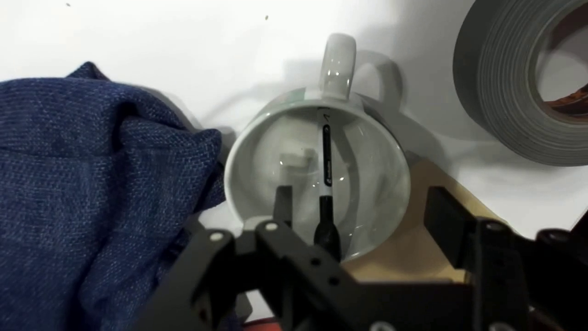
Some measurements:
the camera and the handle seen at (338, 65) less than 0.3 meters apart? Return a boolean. true
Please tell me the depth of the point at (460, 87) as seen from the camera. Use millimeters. around 255 millimeters
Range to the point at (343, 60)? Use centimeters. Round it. around 20 centimeters
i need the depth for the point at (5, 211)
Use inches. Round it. around 10 inches
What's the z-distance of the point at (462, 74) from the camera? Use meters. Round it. around 0.25 meters
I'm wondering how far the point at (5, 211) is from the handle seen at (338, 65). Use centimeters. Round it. around 28 centimeters
